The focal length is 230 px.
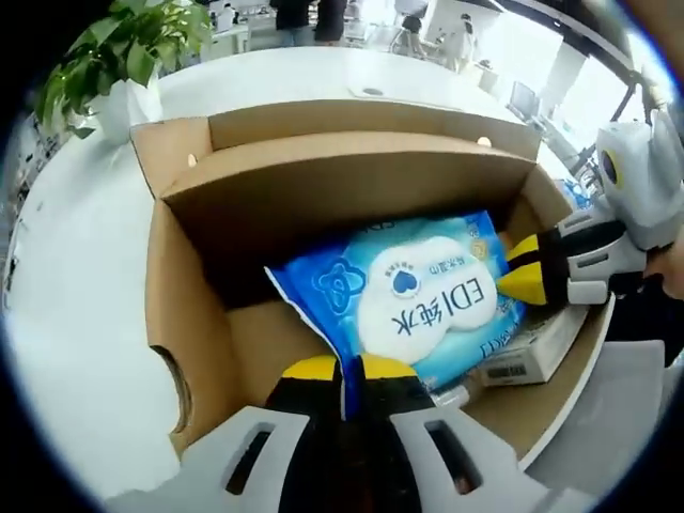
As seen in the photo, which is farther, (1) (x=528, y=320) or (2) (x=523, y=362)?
(1) (x=528, y=320)

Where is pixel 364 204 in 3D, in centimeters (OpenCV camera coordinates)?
(0.8, -2.9, 12.7)

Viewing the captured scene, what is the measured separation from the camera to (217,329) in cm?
10.2

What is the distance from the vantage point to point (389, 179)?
0.117 meters

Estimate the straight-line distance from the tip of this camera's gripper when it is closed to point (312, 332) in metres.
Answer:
0.026

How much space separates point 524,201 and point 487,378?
17.6 centimetres

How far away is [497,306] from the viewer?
13.8 centimetres

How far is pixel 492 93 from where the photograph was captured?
2.800 metres

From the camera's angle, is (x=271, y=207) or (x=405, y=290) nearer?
(x=271, y=207)

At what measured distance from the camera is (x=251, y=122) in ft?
0.600

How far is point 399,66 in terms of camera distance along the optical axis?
1.762 feet

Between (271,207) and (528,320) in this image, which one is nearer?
(271,207)

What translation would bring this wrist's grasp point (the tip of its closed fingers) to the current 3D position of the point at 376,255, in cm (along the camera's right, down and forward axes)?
(1.9, -5.0, 1.4)

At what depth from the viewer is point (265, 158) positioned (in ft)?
0.306

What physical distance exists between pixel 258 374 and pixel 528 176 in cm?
28.5

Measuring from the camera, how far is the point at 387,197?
128 mm

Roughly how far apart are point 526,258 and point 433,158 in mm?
112

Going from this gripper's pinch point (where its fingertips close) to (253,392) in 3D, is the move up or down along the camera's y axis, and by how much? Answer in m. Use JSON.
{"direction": "down", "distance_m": 0.035}

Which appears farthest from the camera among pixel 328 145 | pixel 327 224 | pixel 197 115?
pixel 197 115

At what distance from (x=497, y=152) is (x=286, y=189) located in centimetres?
16.3

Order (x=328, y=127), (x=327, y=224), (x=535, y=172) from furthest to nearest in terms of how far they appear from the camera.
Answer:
(x=328, y=127) > (x=535, y=172) > (x=327, y=224)

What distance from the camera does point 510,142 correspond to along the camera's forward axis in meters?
0.180

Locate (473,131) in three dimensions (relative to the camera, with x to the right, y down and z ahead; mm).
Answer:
(154, -153, 220)

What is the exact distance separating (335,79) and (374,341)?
1.590 ft

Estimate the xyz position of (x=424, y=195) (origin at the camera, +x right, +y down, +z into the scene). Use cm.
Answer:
(4.9, -3.9, 13.8)

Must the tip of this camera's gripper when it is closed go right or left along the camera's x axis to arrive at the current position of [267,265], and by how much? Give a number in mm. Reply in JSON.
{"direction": "left", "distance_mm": 49}

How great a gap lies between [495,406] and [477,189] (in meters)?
0.158
